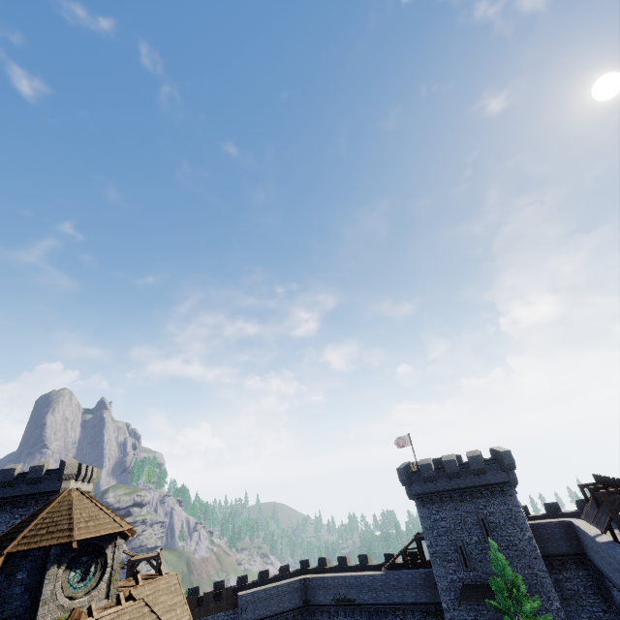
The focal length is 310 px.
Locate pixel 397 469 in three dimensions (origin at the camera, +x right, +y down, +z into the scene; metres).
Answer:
(10.11, 18.38, 35.75)

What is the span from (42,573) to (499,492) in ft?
118

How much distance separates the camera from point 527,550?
94.1 feet

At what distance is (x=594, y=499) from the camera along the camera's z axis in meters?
22.7

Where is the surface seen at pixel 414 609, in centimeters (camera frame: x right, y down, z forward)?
(1123, 3234, 3344)

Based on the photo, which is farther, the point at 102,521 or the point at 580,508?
the point at 580,508

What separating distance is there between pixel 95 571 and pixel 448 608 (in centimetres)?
3207

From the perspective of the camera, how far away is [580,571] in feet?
94.0

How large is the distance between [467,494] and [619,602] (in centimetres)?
1205

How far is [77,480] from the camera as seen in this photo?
36.3 meters

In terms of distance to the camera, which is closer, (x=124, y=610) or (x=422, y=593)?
(x=124, y=610)

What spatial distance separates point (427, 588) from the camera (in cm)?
3322

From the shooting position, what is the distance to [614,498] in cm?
2091

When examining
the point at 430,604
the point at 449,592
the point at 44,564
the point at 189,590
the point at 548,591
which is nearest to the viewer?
the point at 44,564

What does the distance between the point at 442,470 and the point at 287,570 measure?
26.7 metres

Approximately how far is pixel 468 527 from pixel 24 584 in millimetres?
34905

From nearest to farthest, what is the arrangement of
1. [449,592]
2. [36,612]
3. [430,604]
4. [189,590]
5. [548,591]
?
1. [36,612]
2. [548,591]
3. [449,592]
4. [430,604]
5. [189,590]

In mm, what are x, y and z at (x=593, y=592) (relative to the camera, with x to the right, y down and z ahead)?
(25451, 25364, 27844)

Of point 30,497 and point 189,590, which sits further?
point 189,590

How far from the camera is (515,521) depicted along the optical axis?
2977 cm

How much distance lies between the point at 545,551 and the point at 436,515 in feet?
32.4

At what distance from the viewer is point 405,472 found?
114 ft

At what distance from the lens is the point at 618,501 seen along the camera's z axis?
20.1 m
